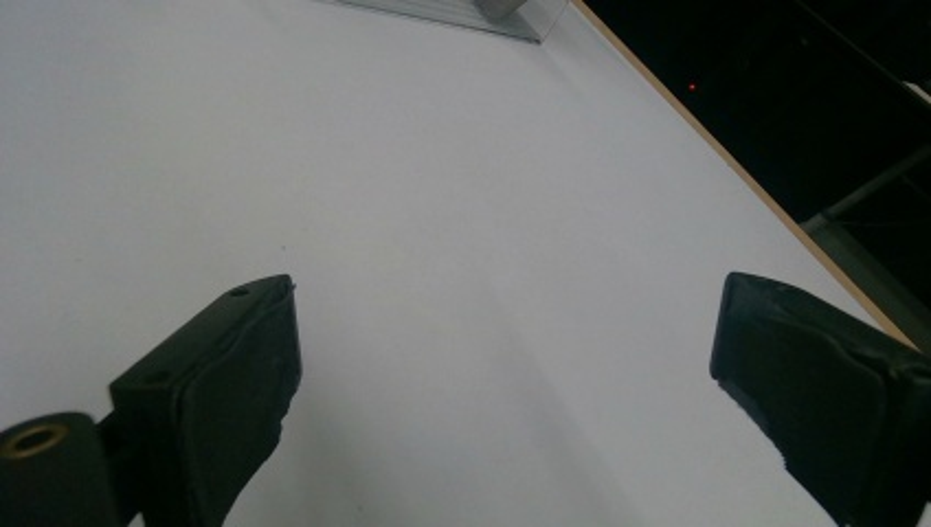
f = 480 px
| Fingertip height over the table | 6 cm. |
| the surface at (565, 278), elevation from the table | 0 cm. |
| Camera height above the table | 14 cm. |
